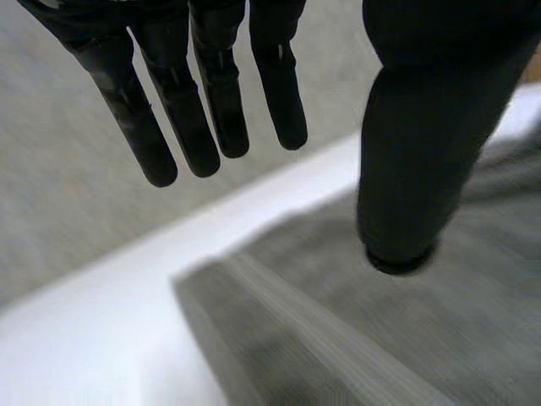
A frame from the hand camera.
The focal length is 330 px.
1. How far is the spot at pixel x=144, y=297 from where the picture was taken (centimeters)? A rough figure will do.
Somewhere near 51 centimetres.
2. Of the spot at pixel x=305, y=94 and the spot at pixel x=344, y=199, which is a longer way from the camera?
The spot at pixel x=305, y=94 lies farther out.
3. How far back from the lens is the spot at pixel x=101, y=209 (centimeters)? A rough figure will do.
The camera is 66 centimetres from the spot at pixel x=101, y=209.
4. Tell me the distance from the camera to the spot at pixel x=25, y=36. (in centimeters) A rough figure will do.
About 57 centimetres.
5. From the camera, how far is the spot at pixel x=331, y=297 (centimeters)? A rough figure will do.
It's about 41 centimetres away.
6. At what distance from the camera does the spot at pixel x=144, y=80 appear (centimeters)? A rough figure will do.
Its depth is about 66 centimetres.
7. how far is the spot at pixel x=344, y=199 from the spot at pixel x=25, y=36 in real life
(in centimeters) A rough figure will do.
My estimate is 63 centimetres.
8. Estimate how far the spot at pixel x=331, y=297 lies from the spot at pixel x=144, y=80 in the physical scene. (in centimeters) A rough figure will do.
My estimate is 55 centimetres.
